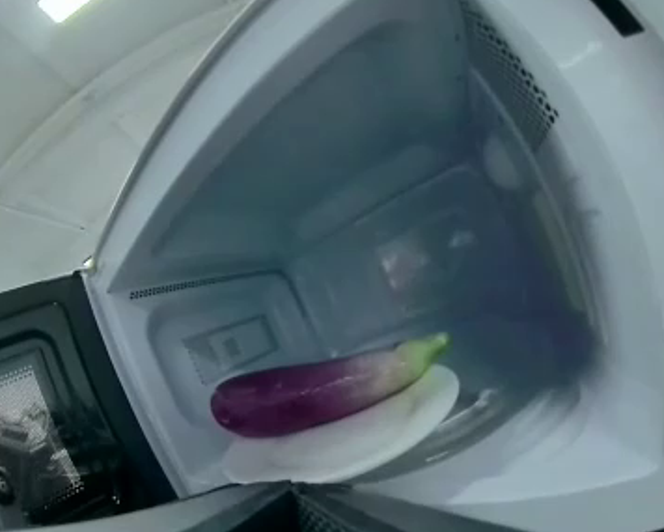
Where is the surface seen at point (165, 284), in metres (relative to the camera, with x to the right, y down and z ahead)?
(-0.153, 0.011, 0.235)

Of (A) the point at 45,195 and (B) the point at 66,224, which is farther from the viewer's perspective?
(B) the point at 66,224

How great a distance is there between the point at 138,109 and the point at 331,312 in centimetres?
319.0

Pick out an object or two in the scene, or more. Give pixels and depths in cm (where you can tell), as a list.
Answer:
- white plate [351, 441]
- purple eggplant [318, 392]: 14.8 cm

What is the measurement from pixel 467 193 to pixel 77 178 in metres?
3.866

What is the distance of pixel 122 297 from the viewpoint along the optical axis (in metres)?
0.196

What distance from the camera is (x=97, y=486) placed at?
0.125 meters

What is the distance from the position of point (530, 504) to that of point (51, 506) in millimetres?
293

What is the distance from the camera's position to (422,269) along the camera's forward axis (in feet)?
1.094

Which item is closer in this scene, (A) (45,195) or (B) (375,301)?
(B) (375,301)

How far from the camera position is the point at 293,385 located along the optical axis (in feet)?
0.499

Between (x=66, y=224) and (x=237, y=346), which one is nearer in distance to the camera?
(x=237, y=346)

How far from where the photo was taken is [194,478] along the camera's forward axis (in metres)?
0.165

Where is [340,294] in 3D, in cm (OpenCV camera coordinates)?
(1.2, 3.7, 38.5)

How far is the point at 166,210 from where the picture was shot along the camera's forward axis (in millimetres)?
147

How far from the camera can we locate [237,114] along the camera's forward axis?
4.52 inches

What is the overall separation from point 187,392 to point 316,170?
8.44 inches

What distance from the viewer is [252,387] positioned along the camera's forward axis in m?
0.159
